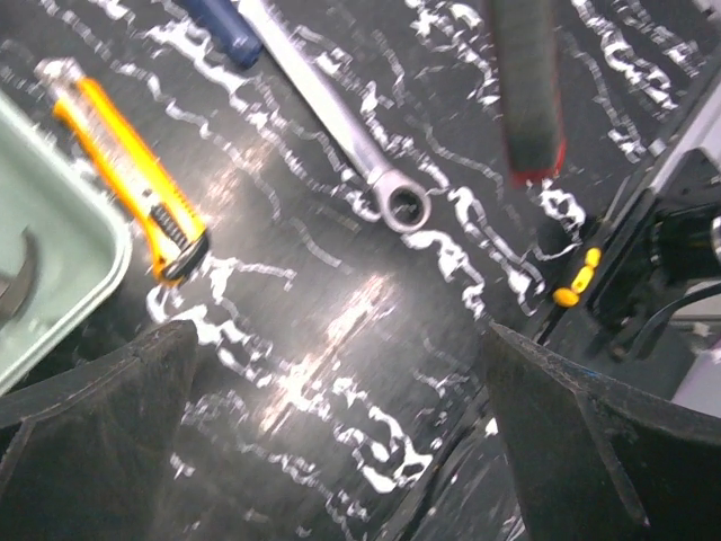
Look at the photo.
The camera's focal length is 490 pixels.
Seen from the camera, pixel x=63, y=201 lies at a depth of 25.9 cm.
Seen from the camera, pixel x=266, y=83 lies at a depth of 32.6 cm.
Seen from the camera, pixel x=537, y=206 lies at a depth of 39.0 cm.
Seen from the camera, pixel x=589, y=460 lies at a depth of 8.7 cm.
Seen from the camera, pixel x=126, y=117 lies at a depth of 29.4 cm.
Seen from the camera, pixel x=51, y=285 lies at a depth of 26.8 cm.
